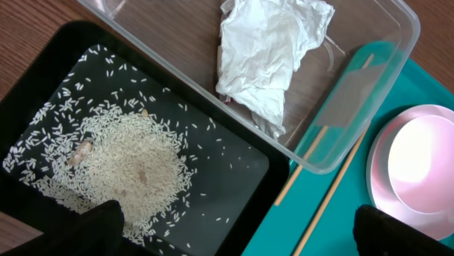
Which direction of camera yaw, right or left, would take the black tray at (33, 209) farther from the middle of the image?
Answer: Right
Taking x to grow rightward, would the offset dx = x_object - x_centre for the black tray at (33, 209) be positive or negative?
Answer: Negative
